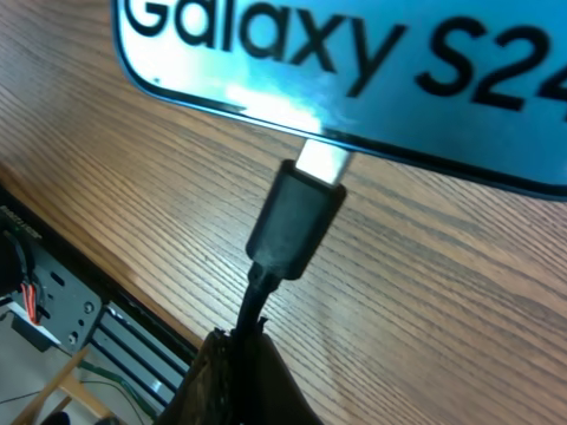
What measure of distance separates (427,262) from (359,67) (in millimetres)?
212

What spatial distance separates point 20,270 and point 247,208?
0.193 meters

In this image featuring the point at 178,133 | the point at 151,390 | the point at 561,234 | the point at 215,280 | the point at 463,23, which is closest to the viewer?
the point at 463,23

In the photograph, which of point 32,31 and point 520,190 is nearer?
point 520,190

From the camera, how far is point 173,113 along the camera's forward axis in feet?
0.857

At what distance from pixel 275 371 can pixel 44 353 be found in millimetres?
2089

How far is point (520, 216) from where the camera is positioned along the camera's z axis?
0.224 meters

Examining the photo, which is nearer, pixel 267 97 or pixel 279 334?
pixel 267 97

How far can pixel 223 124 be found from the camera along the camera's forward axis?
0.254 metres

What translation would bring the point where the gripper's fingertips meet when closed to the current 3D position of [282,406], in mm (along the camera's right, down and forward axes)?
(9, -4, -35)

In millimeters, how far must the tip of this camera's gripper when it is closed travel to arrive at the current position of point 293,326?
190

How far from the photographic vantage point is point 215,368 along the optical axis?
7.1 centimetres

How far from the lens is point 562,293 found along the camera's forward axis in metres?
0.229

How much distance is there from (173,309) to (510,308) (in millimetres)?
234

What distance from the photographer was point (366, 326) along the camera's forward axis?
26.4 centimetres

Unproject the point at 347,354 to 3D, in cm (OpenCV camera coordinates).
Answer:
(4.4, 9.9, 27.2)

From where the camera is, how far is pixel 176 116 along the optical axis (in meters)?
0.261

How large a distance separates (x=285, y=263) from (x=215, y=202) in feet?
0.643

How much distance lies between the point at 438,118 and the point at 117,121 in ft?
0.889

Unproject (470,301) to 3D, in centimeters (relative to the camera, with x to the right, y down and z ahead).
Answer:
(11.2, 5.4, 24.2)

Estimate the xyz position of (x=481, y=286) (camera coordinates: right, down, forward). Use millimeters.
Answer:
(117, 44, 239)

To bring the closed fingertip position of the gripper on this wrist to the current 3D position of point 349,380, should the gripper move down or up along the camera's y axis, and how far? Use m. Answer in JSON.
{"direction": "down", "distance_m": 0.085}

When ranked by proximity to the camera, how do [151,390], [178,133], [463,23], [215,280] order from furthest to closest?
1. [151,390]
2. [215,280]
3. [178,133]
4. [463,23]

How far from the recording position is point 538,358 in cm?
24.1

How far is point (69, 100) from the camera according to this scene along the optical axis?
0.922ft

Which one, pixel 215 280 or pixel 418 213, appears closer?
pixel 418 213

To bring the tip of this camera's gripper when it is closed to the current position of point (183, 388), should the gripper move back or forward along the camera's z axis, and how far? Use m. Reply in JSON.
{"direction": "back", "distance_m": 0.030}
